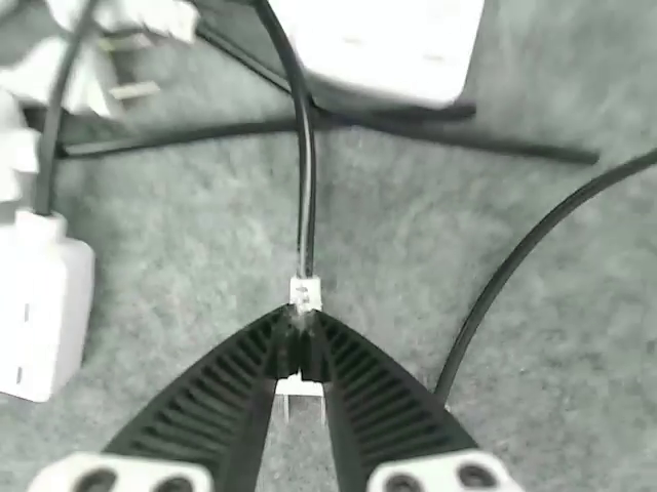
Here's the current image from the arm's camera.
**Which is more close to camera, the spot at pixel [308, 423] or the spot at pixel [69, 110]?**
The spot at pixel [69, 110].

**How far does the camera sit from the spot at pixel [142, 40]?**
5.6 inches.

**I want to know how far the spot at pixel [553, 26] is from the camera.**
5.6 inches.

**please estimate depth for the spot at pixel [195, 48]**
5.6 inches.

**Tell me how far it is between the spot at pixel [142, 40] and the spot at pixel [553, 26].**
4.9 inches.

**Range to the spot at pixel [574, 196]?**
5.9 inches.

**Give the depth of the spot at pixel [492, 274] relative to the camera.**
6.3 inches.

